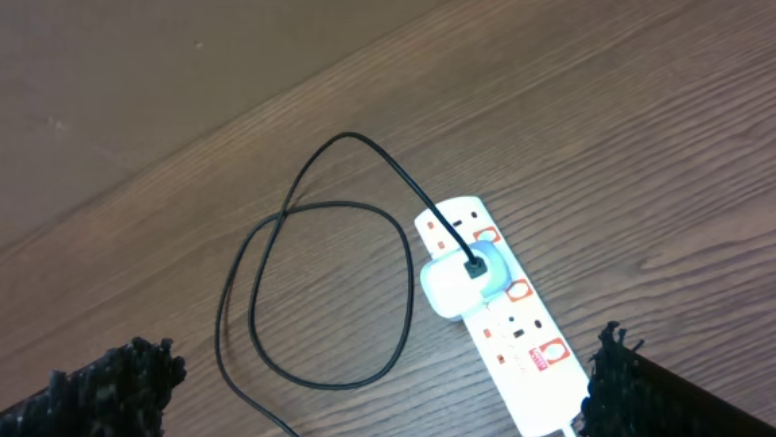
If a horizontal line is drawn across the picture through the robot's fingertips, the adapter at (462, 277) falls above it.
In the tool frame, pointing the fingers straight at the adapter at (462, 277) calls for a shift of 6.1cm right and 12.7cm down.
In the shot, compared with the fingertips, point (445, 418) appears lower.
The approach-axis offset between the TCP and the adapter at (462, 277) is 22.3cm.
